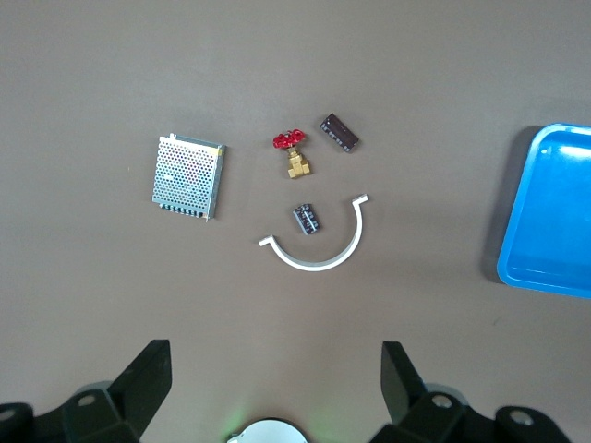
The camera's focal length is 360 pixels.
farther one between the spot at (x=482, y=406) and the dark cylindrical capacitor @ (x=339, y=132): the spot at (x=482, y=406)
the spot at (x=304, y=420) depth (from camera): 70.5 centimeters
shallower of the spot at (x=162, y=284) and the spot at (x=501, y=249): the spot at (x=501, y=249)
the spot at (x=545, y=222) camera depth: 58.8 centimeters
the spot at (x=406, y=234) distance from viewpoint: 61.4 centimeters
the spot at (x=297, y=143) observed depth: 59.7 centimeters
